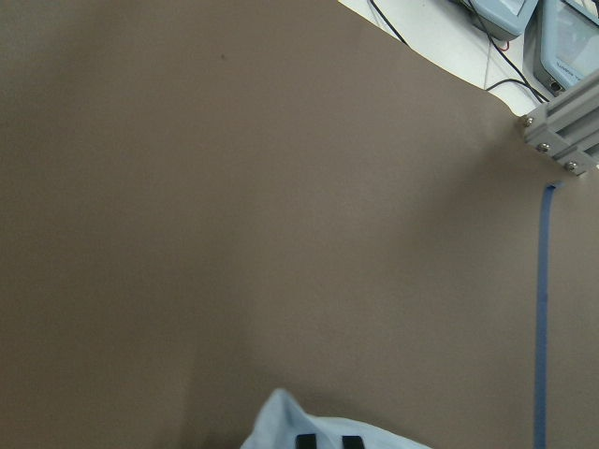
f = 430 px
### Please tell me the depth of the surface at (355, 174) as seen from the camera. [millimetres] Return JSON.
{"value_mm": 291}

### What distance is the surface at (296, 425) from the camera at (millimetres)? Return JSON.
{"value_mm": 206}

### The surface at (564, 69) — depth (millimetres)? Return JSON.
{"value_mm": 626}

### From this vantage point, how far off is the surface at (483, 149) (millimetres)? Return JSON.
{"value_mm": 355}

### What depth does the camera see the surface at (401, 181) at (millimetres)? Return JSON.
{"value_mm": 306}

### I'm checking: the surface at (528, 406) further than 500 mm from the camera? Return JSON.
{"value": false}

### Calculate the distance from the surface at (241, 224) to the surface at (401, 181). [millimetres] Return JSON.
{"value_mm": 125}

